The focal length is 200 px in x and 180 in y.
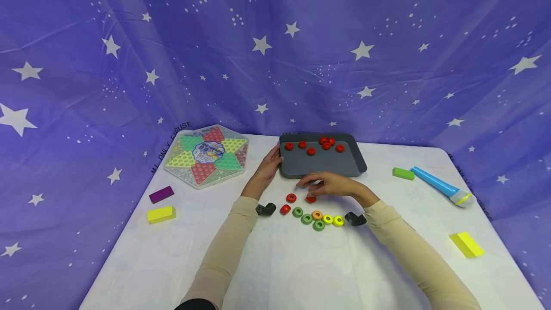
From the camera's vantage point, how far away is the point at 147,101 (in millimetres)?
557

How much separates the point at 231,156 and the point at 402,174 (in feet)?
1.86

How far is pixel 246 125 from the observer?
744 millimetres

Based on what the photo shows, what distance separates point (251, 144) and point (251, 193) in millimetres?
248

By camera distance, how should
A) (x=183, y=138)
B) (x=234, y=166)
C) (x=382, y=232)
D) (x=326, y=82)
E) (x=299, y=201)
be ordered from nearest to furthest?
(x=382, y=232), (x=326, y=82), (x=299, y=201), (x=234, y=166), (x=183, y=138)

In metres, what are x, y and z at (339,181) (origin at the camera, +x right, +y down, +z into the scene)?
(0.157, 0.072, 0.479)

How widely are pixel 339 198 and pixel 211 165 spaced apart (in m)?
0.41

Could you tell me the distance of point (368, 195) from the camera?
45.7 centimetres

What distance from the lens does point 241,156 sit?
66.5 cm

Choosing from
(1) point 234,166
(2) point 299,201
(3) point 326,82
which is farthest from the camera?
(1) point 234,166

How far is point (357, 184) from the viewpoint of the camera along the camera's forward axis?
18.60 inches

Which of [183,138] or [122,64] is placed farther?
[183,138]

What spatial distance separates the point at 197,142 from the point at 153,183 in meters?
0.20

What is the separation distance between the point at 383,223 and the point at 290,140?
15.53 inches

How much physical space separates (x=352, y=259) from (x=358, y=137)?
44.4cm

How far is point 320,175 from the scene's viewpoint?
52.1 cm

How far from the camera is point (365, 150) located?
2.399ft

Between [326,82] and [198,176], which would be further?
[198,176]

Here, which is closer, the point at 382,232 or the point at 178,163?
the point at 382,232

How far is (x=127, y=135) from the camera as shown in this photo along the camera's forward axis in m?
0.51

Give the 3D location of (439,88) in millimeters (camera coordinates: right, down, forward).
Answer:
(438, -196, 524)

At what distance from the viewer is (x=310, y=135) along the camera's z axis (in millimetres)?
712

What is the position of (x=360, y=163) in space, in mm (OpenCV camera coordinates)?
(276, 29, 636)
